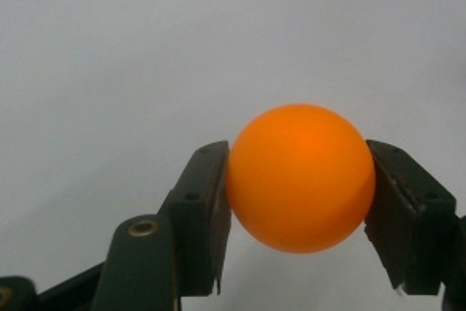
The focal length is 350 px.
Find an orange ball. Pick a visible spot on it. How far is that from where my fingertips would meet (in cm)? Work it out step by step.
Where the fingertips would meet: at (292, 170), depth ≈ 11.4 cm
Orange ball: at (301, 167), depth ≈ 7.0 cm
Forward = object depth − fingertip depth = 7.0 − 11.4 = -4.4 cm
Right of the fingertips ≈ -0.2 cm
Down from the fingertips ≈ -0.3 cm
Distance = √(forward² + right² + down²) = √((-4.4)² + (-0.2)² + (-0.3)²) = 4.4 cm
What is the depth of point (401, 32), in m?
0.298
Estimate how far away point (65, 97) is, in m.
0.188
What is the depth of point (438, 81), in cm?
27.5
